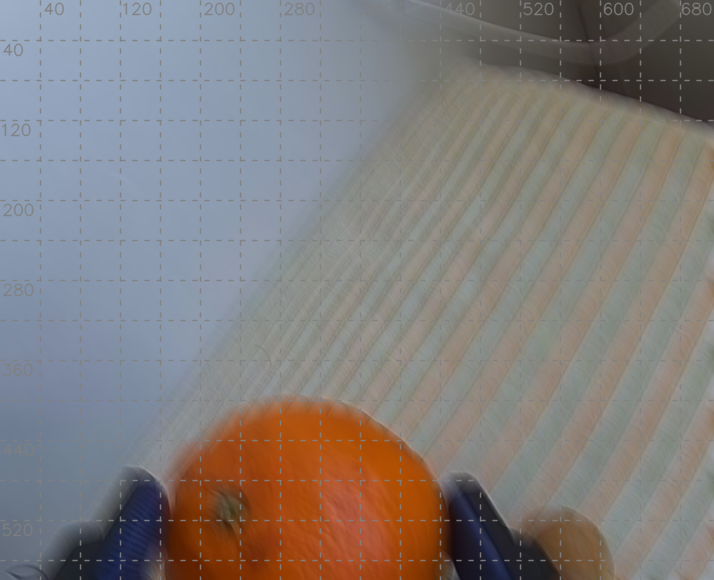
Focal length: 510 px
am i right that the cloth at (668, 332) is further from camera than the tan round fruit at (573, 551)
Yep.
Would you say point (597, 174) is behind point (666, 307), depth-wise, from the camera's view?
Yep.
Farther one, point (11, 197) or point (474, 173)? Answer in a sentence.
Seen from the camera, of point (11, 197) and point (474, 173) the further one is point (474, 173).
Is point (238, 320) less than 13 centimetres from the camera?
Nope.
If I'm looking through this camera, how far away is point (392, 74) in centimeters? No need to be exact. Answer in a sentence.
The camera depth at point (392, 74) is 25 centimetres.
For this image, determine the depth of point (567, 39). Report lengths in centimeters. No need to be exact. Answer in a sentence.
The distance between the camera and point (567, 39) comes out to 32 centimetres.
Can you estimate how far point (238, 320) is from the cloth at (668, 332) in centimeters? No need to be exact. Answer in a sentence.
Measured in 3D, the distance from the cloth at (668, 332) to point (238, 320) is 18 centimetres.
